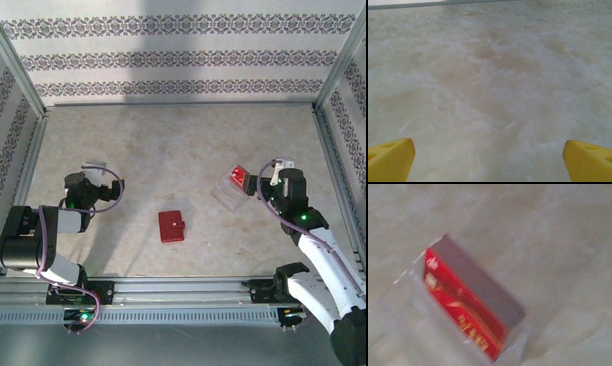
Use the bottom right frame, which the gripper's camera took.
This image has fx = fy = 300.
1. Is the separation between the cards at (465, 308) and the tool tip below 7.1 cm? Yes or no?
No
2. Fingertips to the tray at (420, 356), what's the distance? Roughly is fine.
0.19 m
